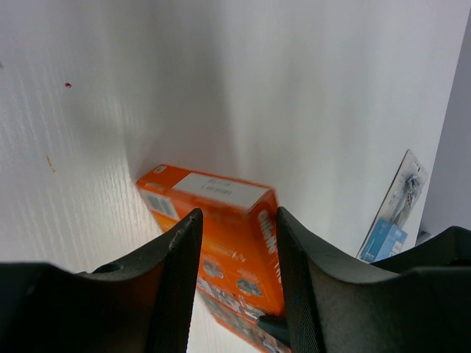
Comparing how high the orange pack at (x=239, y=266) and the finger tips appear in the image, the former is lower.
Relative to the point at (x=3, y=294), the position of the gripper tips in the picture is higher.
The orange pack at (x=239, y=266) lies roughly 1.5 inches from the fingertips.
